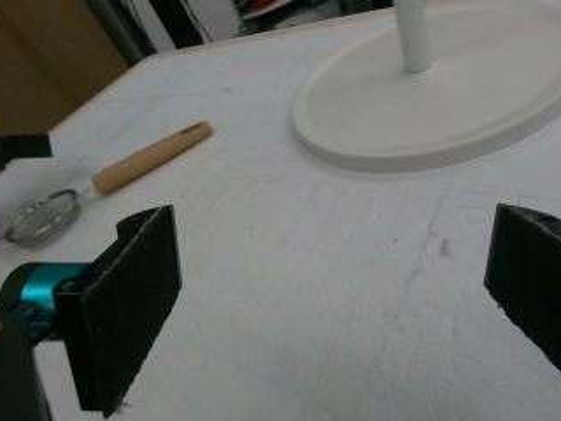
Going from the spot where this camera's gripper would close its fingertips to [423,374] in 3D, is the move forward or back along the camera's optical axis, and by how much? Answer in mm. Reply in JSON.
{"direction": "forward", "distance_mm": 32}

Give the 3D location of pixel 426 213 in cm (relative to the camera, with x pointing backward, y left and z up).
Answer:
(-19.8, -7.7, -0.1)

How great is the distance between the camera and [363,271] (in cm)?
18.8

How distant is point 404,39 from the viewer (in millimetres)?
267

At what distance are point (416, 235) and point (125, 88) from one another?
0.576 m

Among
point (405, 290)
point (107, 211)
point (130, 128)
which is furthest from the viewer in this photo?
point (130, 128)

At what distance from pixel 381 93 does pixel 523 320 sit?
8.81 inches

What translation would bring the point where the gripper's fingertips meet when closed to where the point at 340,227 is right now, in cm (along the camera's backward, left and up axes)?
(-10.3, -2.2, -0.3)

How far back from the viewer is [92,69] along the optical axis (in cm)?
172.7

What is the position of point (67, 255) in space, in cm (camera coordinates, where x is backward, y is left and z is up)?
(-31.4, 17.3, -3.6)

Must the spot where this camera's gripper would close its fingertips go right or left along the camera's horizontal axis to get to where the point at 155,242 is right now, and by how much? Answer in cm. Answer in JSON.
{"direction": "left", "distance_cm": 4.1}

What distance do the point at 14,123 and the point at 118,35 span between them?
1.882 feet

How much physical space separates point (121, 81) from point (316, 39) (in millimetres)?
386

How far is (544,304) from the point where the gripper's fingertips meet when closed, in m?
0.057

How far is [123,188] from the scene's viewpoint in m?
0.362

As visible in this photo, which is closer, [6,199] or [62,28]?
[6,199]

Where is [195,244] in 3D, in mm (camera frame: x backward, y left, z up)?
(-256, 56, -23)

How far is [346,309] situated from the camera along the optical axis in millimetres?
177

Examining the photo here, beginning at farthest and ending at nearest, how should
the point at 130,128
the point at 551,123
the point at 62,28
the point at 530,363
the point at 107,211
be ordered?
1. the point at 62,28
2. the point at 130,128
3. the point at 107,211
4. the point at 551,123
5. the point at 530,363

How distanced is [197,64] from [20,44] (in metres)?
1.400

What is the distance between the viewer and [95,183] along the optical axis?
352mm

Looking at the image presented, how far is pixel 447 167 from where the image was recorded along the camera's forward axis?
21.4cm

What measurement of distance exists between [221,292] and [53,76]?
1792 mm

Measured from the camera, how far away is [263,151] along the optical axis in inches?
12.11

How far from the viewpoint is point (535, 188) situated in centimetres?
18.2

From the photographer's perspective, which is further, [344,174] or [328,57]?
[328,57]

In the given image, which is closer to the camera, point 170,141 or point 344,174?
point 344,174
